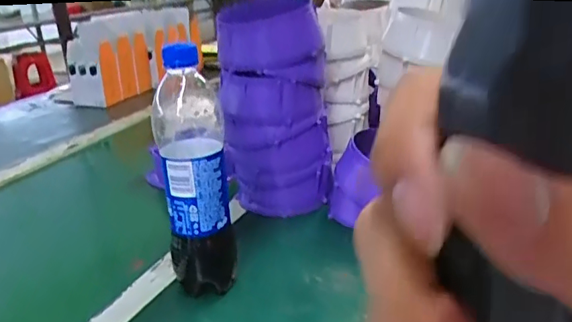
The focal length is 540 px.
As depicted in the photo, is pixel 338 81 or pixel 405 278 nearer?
pixel 405 278

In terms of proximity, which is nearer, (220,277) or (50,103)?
(220,277)

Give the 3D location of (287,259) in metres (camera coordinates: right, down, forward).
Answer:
(0.001, 0.099, 0.536)

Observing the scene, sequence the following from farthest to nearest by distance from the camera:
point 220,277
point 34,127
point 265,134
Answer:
1. point 34,127
2. point 265,134
3. point 220,277

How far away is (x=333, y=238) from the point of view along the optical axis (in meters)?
0.56

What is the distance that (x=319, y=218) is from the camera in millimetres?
600

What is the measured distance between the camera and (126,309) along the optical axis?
19.25 inches

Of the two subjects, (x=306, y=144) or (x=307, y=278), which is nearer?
(x=307, y=278)

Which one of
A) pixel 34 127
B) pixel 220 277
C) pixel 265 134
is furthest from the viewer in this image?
pixel 34 127

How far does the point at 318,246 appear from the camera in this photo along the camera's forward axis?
21.52 inches

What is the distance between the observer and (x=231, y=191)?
2.321 ft

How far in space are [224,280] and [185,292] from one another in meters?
0.04

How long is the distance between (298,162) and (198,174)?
0.18 m

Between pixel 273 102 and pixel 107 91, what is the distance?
68.4cm

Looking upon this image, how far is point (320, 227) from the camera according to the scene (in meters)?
0.58

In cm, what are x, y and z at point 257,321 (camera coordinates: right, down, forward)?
(-2.6, 14.4, 48.2)

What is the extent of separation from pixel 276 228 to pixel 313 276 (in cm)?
9.7

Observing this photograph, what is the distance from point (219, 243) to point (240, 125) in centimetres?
12.8

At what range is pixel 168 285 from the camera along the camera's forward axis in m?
0.50

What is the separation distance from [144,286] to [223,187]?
0.458ft

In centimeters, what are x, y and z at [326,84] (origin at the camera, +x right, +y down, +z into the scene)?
(4.6, -8.7, 61.1)

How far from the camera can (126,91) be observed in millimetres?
1166

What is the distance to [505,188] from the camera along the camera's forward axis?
3.66 inches
